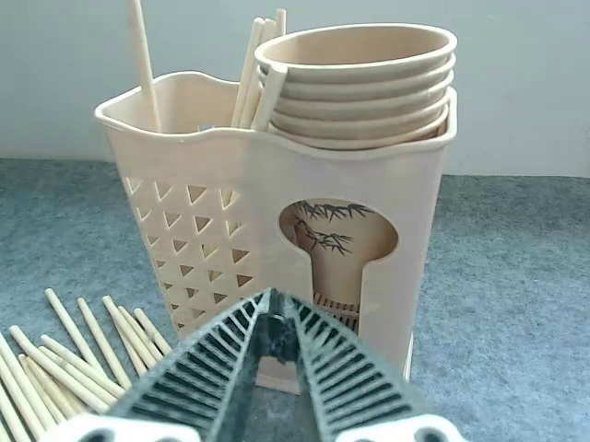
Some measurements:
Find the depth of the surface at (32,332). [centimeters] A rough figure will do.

Around 28 centimeters.

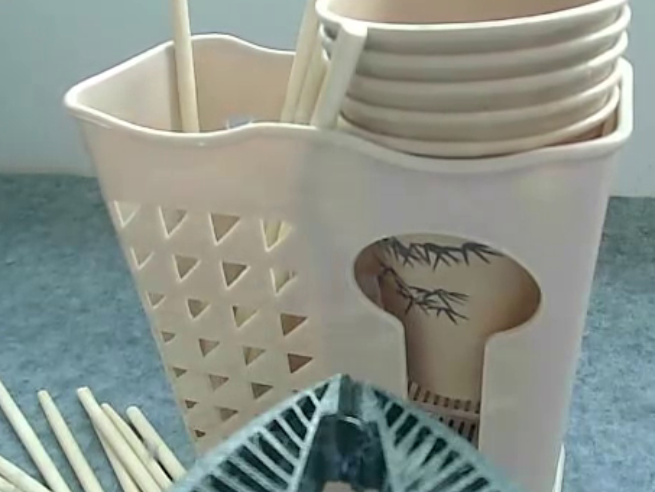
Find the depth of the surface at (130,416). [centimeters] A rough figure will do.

Around 30 centimeters.

